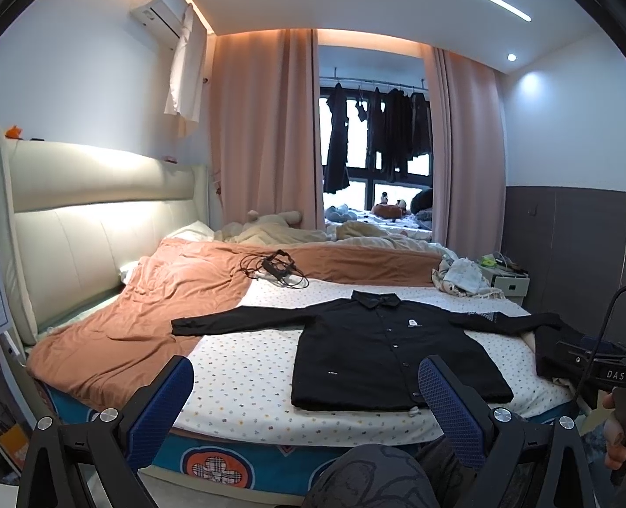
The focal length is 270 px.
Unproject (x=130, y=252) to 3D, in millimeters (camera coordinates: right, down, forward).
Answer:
(-820, -24, 1019)

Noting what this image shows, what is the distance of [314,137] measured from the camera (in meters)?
1.87

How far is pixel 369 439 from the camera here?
0.38 meters

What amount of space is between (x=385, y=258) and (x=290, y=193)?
3.280 feet

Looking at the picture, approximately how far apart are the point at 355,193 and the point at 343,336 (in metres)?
2.42

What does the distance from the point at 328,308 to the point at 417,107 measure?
2268mm

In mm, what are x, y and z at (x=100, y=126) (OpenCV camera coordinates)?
(-973, -630, 863)

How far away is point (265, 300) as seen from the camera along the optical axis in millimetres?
993

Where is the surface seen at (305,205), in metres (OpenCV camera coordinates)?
(-0.056, -0.367, 2.006)

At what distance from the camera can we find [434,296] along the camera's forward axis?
3.568 feet

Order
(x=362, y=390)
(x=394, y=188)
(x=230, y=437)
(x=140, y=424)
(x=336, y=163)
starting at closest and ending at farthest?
(x=140, y=424) → (x=230, y=437) → (x=362, y=390) → (x=336, y=163) → (x=394, y=188)

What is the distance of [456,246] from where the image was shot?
77.54 inches

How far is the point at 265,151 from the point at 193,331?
5.243ft

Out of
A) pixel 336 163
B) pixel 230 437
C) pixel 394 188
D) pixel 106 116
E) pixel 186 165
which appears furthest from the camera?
pixel 394 188

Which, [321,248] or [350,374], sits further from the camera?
[321,248]

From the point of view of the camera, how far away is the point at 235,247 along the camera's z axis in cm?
128.3

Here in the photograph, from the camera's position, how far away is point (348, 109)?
2.37 m

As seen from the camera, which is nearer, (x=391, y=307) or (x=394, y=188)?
(x=391, y=307)

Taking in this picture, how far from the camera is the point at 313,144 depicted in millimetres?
1873

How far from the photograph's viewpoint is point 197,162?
1.91m

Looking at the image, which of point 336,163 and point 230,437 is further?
point 336,163

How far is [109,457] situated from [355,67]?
2.92m

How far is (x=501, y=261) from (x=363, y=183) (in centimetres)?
167.4
